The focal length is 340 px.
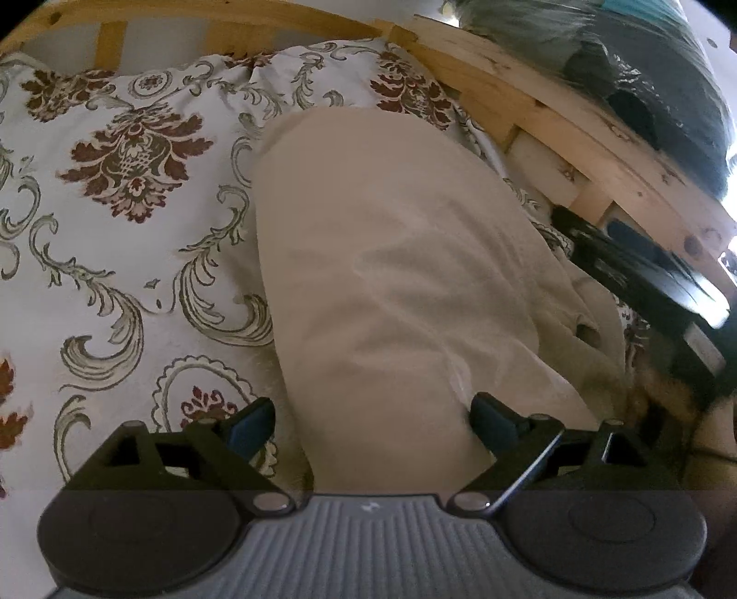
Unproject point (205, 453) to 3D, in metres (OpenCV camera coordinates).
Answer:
(-0.042, 0.034, 0.075)

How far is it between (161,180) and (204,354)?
0.612 ft

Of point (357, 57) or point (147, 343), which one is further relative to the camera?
point (357, 57)

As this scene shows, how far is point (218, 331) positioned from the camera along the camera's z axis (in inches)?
8.09

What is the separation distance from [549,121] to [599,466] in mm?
513

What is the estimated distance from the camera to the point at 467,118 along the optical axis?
1.537 feet

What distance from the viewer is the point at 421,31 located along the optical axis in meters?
0.522

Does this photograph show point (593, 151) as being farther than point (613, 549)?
Yes

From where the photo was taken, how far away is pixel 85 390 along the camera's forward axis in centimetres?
13.7

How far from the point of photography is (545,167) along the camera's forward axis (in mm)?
446

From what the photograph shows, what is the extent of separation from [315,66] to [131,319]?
1.409 feet

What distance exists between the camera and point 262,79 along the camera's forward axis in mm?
362

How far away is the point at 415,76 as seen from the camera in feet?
1.444

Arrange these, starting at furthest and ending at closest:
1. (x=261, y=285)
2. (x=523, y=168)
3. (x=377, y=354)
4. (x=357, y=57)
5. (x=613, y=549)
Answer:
(x=523, y=168) > (x=357, y=57) > (x=261, y=285) > (x=377, y=354) > (x=613, y=549)

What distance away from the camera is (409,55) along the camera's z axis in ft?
1.515

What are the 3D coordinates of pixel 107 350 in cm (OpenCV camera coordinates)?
(-15.7, 1.9, 15.9)

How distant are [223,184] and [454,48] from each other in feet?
1.742

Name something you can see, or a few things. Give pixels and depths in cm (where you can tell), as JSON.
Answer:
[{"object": "bed", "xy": [115, 257], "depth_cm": 20.2}, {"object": "beige garment", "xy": [392, 257]}]
